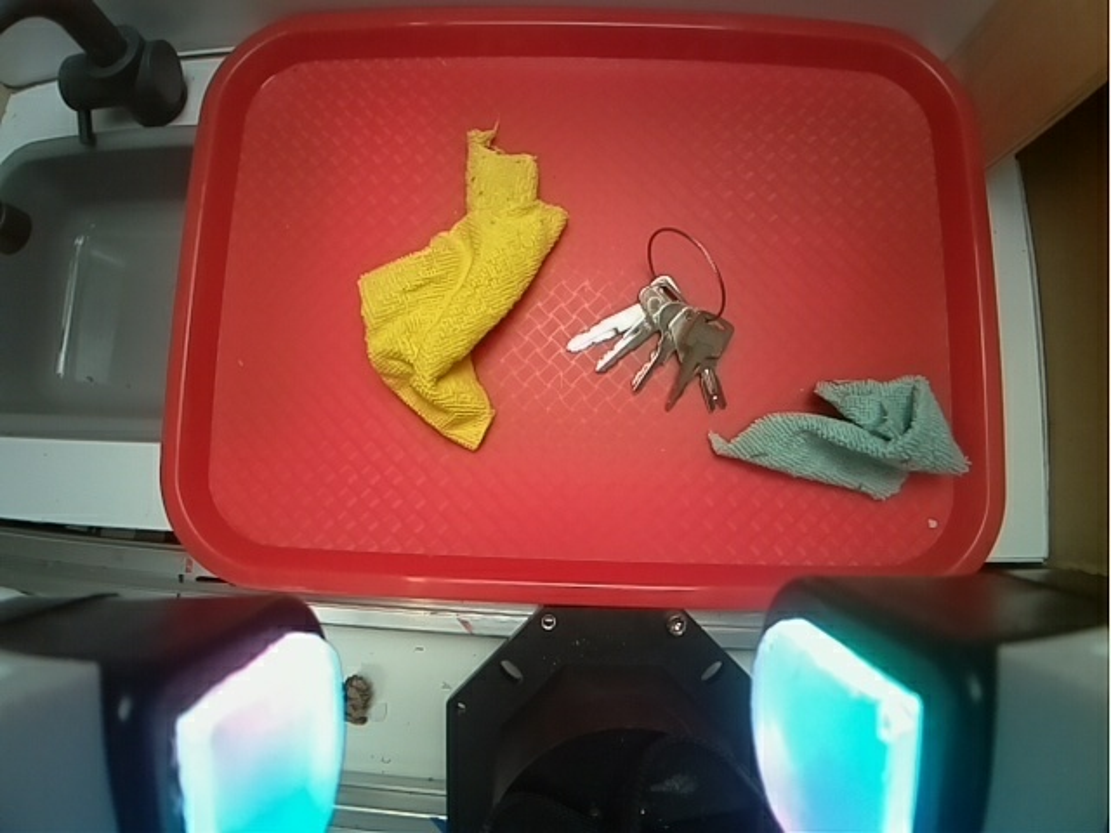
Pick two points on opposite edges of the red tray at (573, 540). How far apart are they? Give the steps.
Real span ≈ 43.1 cm
Opposite edges: (177, 294), (995, 319)
Span in pixels = √((995 − 177)² + (319 − 294)²) = 818 px
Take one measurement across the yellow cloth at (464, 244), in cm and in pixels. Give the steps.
Real span ≈ 13.9 cm
Opposite edges: (406, 403), (499, 152)
Span in pixels = √((499 − 406)² + (403 − 152)²) = 268 px
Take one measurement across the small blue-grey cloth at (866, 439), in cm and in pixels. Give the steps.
Real span ≈ 11.0 cm
Opposite edges: (714, 449), (951, 434)
Span in pixels = √((951 − 714)² + (449 − 434)²) = 237 px
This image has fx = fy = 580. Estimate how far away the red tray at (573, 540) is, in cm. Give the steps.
Distance = focal length × real span ÷ span in pixels = 580 × 43.1 ÷ 818 = 30.6 cm
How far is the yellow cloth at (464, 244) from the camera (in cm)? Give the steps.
Distance = focal length × real span ÷ span in pixels = 580 × 13.9 ÷ 268 = 30.1 cm
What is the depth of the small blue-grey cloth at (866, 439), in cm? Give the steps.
Distance = focal length × real span ÷ span in pixels = 580 × 11.0 ÷ 237 = 26.9 cm
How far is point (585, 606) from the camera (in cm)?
28.0
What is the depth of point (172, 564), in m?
0.311
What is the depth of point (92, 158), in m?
0.333
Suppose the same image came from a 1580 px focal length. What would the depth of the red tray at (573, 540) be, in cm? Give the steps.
Distance = focal length × real span ÷ span in pixels = 1580 × 43.1 ÷ 818 = 83.2 cm
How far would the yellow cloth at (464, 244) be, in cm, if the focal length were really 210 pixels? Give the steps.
Distance = focal length × real span ÷ span in pixels = 210 × 13.9 ÷ 268 = 10.9 cm
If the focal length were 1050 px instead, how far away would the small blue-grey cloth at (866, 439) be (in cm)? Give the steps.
Distance = focal length × real span ÷ span in pixels = 1050 × 11.0 ÷ 237 = 48.7 cm
